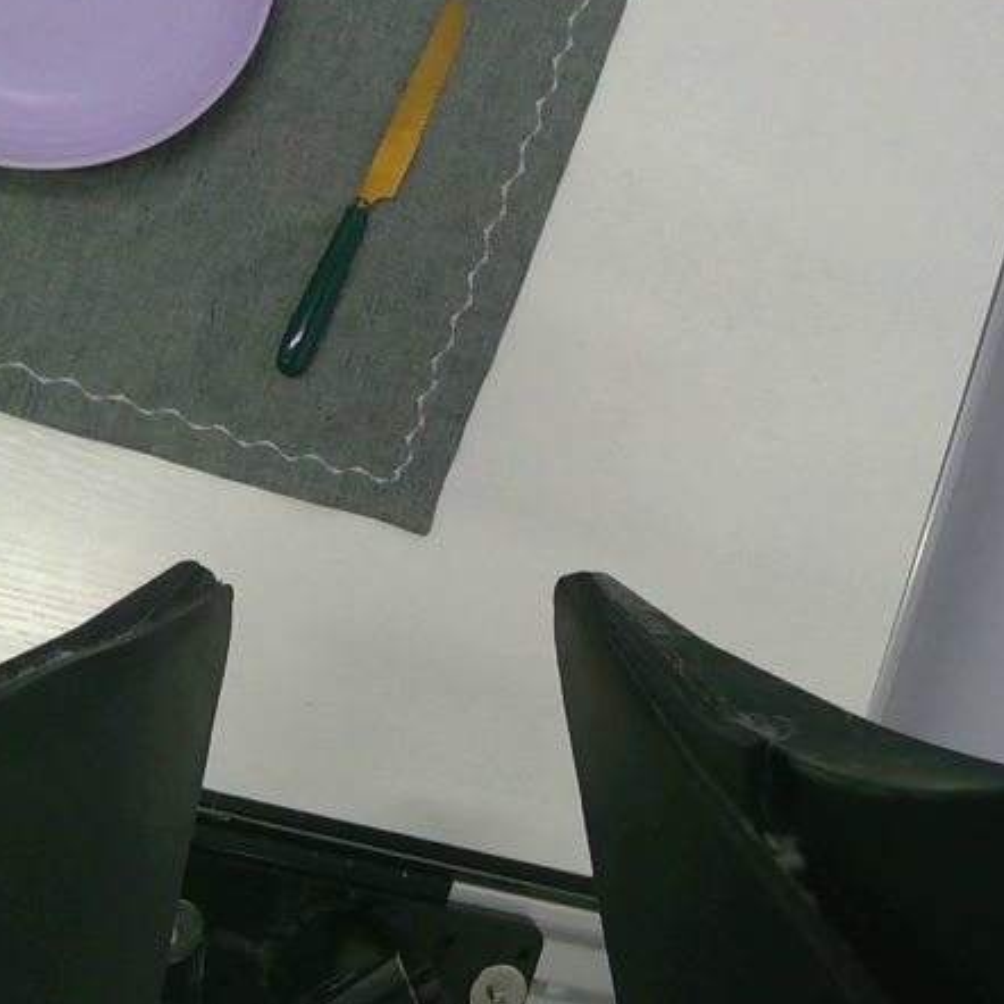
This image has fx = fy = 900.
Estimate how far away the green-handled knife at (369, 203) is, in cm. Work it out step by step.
Physical size: about 18.9 cm
Opposite edges: (285, 374), (462, 15)
Apparent size = sqrt((462 - 285)^2 + (374 - 15)^2) = 400 px
Distance from the camera = focal length * physical size / apparent size = 900 * 18.9 / 400 = 42.5 cm
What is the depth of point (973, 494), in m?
0.491
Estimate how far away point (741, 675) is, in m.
0.093
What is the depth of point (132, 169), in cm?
38.8
